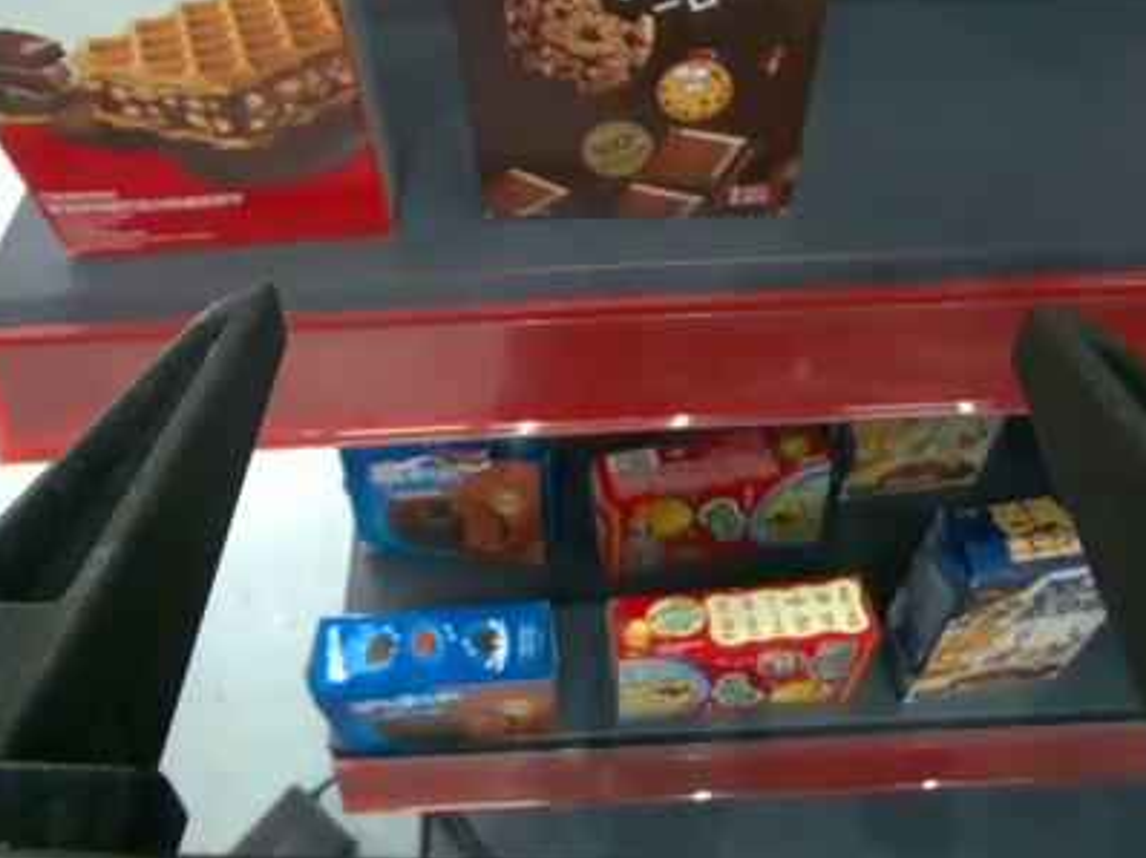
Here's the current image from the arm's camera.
[request] Does hugging the right side of the frame give less or more clearance from the red box at (750, 646) than hugging the left side?
A. less
B. more
[reply] A. less
[request] Swinging the camera right or left: which one points it more away from the red box at (750, 646)?
A. left
B. right
[reply] A. left
